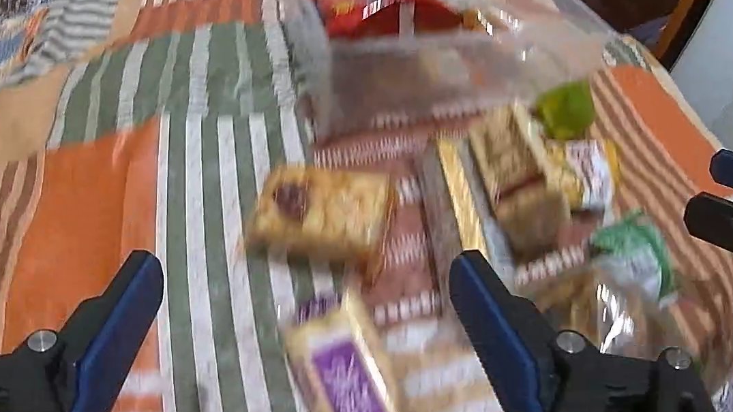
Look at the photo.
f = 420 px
> Compare the bedspread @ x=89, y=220 with the green-and-white bag: which one is closer to the camera?
The green-and-white bag
> depth of the purple-labelled pack @ x=362, y=404
162 millimetres
> How wide is the jam biscuit pack @ x=320, y=214, for grasping purposes?
52 millimetres
> How far off is the jam biscuit pack @ x=320, y=214 from the tan box @ x=511, y=173?
105 millimetres
